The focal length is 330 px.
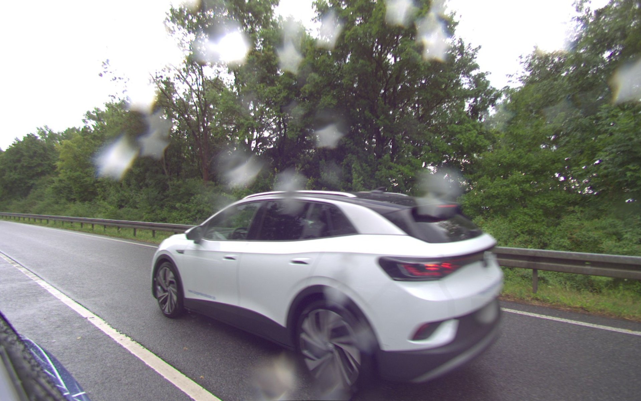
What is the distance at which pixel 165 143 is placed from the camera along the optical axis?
21438mm

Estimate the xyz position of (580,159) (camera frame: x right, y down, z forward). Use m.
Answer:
(7.17, -1.05, 9.03)

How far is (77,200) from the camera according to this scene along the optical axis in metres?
31.2

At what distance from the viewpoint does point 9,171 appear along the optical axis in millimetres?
44863

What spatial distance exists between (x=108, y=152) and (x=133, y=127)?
10.4m

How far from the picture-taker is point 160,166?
2360cm

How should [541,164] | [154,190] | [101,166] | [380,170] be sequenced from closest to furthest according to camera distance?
1. [541,164]
2. [380,170]
3. [154,190]
4. [101,166]

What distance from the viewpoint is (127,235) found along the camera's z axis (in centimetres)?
1705

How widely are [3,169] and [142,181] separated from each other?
3536 cm

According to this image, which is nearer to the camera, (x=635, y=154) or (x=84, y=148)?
(x=635, y=154)

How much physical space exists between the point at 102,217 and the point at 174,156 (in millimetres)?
6465

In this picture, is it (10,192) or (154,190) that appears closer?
(154,190)

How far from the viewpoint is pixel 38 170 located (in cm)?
4329

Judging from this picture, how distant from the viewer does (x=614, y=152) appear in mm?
6873

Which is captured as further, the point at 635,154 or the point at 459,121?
the point at 459,121

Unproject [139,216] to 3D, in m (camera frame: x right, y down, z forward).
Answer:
(-10.66, 1.01, 20.21)

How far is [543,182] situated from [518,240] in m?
9.02

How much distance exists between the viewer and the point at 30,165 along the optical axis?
43.3 metres

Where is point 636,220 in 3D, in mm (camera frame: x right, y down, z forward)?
(6601, 419, 6852)

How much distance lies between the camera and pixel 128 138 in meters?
20.3

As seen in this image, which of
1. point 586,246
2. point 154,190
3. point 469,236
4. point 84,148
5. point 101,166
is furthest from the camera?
point 84,148

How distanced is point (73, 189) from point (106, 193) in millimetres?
3224

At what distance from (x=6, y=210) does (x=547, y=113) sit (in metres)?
55.4
